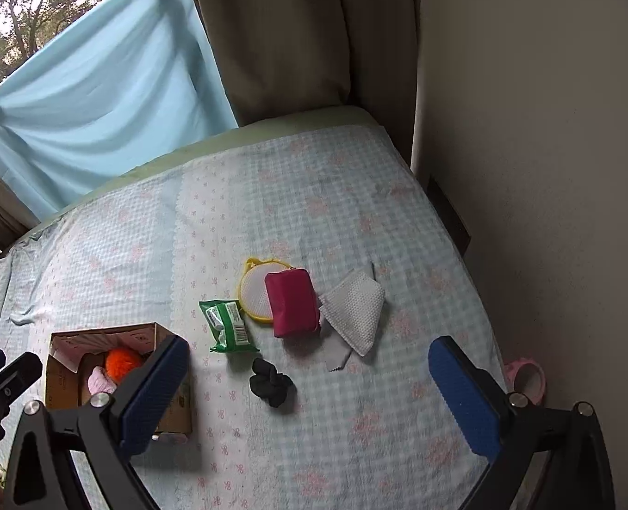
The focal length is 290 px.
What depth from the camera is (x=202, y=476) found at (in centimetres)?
31.7

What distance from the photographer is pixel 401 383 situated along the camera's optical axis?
0.362 meters

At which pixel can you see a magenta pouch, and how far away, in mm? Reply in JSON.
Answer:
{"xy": [291, 303], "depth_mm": 409}

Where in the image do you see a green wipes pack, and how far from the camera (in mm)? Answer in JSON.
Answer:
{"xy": [228, 326], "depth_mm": 408}

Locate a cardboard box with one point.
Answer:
[61,381]

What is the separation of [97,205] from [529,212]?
3.737 ft

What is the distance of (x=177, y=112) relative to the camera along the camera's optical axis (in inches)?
34.70

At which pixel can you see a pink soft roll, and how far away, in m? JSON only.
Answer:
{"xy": [101, 381], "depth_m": 0.380}

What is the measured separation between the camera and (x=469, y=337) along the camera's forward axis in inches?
14.57

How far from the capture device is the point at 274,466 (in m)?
0.323

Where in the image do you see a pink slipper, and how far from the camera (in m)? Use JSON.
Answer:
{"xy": [526, 379], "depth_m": 0.401}

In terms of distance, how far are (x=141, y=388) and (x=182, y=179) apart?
0.719 meters

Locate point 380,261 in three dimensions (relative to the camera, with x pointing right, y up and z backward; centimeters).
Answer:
(11.3, -1.0, -47.4)

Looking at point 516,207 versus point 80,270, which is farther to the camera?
point 80,270

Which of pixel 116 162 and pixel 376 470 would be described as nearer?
pixel 376 470

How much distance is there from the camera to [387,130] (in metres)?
0.831

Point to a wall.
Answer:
(561, 172)

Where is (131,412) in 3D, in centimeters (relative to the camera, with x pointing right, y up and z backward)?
(-5.4, -4.7, -6.2)

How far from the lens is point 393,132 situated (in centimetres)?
83.6

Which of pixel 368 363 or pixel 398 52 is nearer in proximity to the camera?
pixel 368 363

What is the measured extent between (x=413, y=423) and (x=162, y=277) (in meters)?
0.534

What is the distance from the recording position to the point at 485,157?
51.3 centimetres

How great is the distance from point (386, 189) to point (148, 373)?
545 mm
